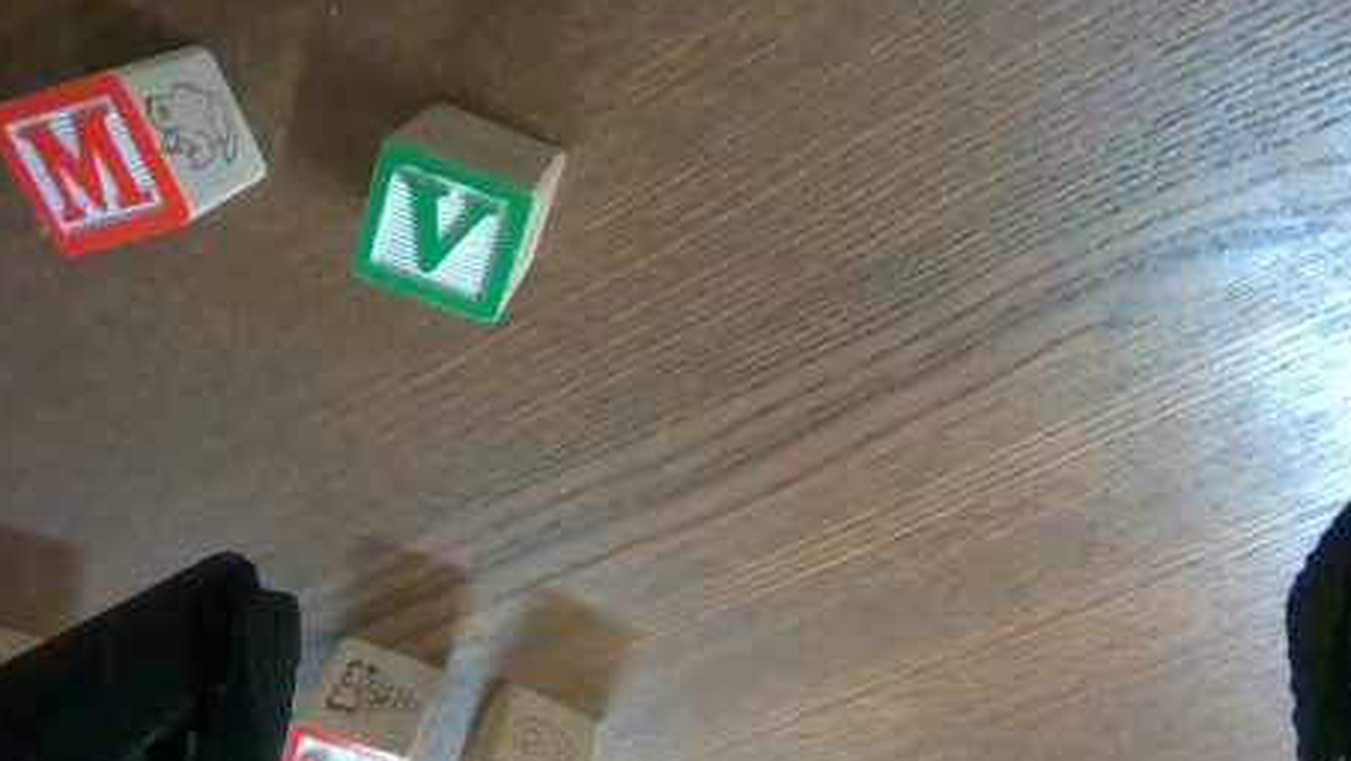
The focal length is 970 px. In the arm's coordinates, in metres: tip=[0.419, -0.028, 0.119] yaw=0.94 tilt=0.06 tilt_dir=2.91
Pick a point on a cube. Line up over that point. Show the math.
Cube: at (529, 747)
Going straight down, the gripper lands at: (759, 211)
Offset right in the picture ≈ -0.058 m
Offset up in the picture ≈ -0.145 m
Picture right, in the arm's axes = (cos(yaw), sin(yaw)) = (cos(0.94), sin(0.94)) = (0.590, 0.808)
Picture up, in the arm's axes = (-sin(yaw), cos(yaw)) = (-0.808, 0.590)
Move = offset right × picture right + offset up × picture up = -0.058 × (0.590, 0.808) + (-0.145) × (-0.808, 0.590) = (0.083, -0.132) m
Goal = tip + move = (0.419, -0.028) + (0.083, -0.132) = (0.502, -0.160) m
Length of the move = √(0.083² + (-0.132)²) = 0.156 m
Lined up to begin with (within 0.02 m)? 0.156 ≥ 0.02, so no
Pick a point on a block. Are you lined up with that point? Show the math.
Block: at (132, 150)
Going straight down, the gripper lands at: (759, 211)
Offset right in the picture ≈ -0.115 m
Offset up in the picture ≈ 0.020 m
Picture right, in the arm's axes = (cos(yaw), sin(yaw)) = (cos(0.94), sin(0.94)) = (0.590, 0.808)
Picture up, in the arm's axes = (-sin(yaw), cos(yaw)) = (-0.808, 0.590)
Move = offset right × picture right + offset up × picture up = -0.115 × (0.590, 0.808) + 0.020 × (-0.808, 0.590) = (-0.084, -0.081) m
Goal = tip + move = (0.419, -0.028) + (-0.084, -0.081) = (0.335, -0.109) m
Length of the move = √((-0.084)² + (-0.081)²) = 0.117 m
Lined up (within 0.02 m)? 0.117 ≥ 0.02, so no
